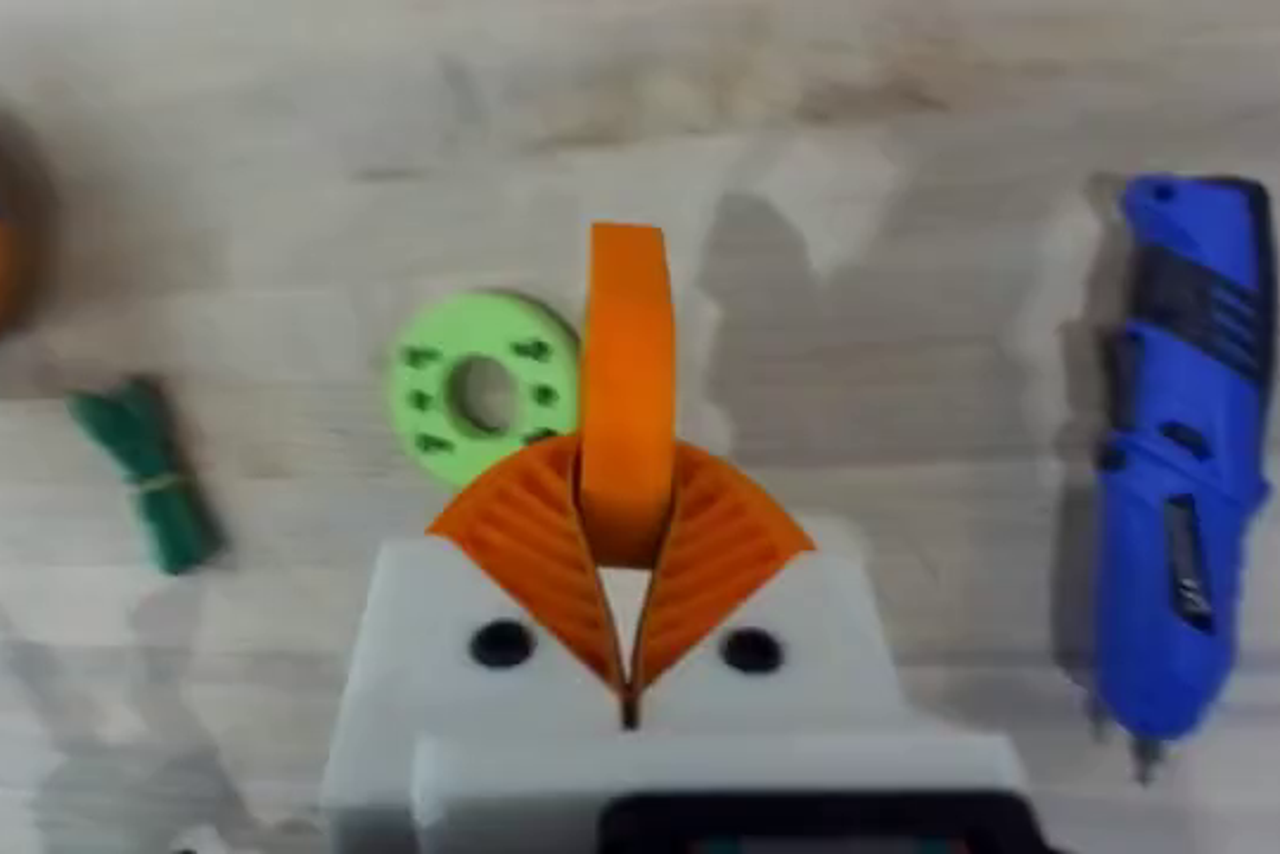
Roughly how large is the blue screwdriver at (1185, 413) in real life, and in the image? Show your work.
True size ≈ 20.4 cm
Edge pixels: (1167, 742), (1199, 179)
Apparent size = √((1199 − 1167)² + (742 − 179)²) = 564 px
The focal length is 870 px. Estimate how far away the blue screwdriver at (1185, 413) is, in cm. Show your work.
Distance from the camera = focal length × true size ÷ apparent size = 870 × 20.4 ÷ 564 = 31.5 cm
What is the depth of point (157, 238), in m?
0.420
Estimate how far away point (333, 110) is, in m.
0.387
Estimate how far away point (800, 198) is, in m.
0.352
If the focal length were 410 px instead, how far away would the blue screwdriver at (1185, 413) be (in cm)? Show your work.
Distance from the camera = focal length × true size ÷ apparent size = 410 × 20.4 ÷ 564 = 14.8 cm
